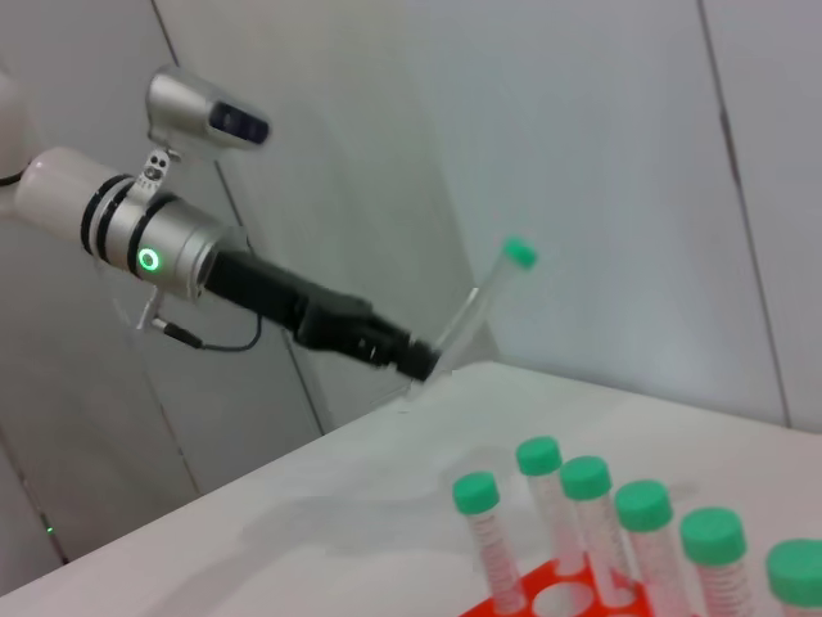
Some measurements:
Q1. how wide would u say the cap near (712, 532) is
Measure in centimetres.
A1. about 2.0 centimetres

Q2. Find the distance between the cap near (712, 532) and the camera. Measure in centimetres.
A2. about 25.9 centimetres

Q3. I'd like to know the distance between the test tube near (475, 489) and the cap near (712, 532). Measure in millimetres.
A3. about 107 millimetres

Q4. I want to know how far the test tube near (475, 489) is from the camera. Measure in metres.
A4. about 0.338 metres

